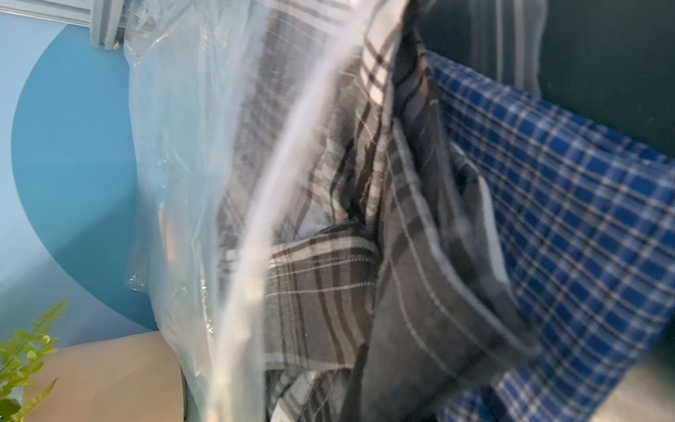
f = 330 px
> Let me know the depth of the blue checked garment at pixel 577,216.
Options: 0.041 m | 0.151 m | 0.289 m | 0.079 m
0.079 m
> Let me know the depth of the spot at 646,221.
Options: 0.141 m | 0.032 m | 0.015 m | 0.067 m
0.067 m
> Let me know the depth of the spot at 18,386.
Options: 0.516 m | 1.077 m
0.516 m
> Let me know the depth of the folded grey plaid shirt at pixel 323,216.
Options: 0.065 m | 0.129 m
0.129 m
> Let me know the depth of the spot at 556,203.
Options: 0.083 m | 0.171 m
0.083 m
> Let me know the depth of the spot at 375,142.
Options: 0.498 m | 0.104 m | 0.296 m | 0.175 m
0.104 m
